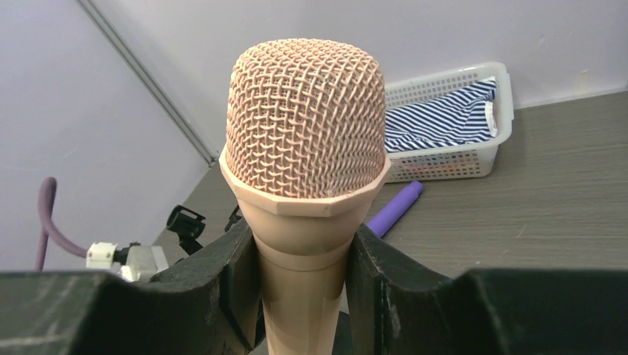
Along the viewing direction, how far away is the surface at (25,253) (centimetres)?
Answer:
71.4 centimetres or so.
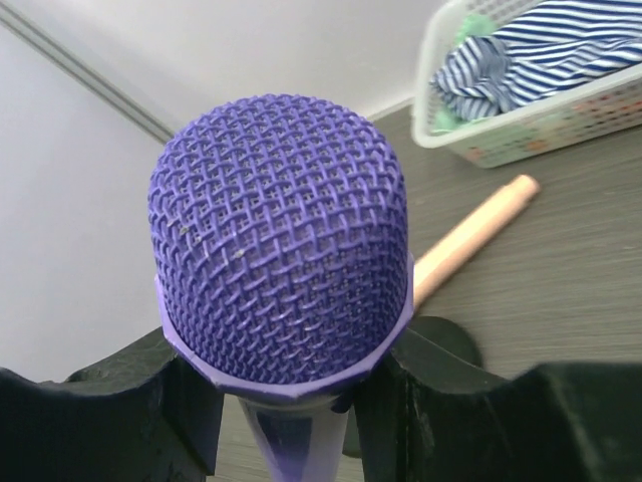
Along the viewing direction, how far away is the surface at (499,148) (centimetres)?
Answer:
48.8 centimetres or so.
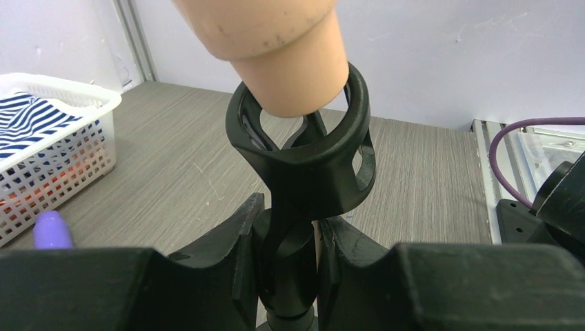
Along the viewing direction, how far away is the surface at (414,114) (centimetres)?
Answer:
54.9 centimetres or so.
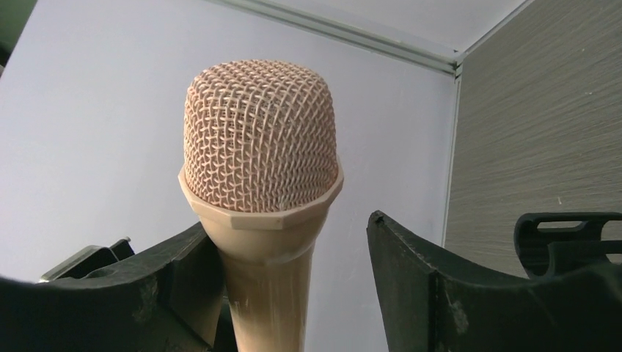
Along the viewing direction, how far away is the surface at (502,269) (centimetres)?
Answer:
48.3 centimetres or so.
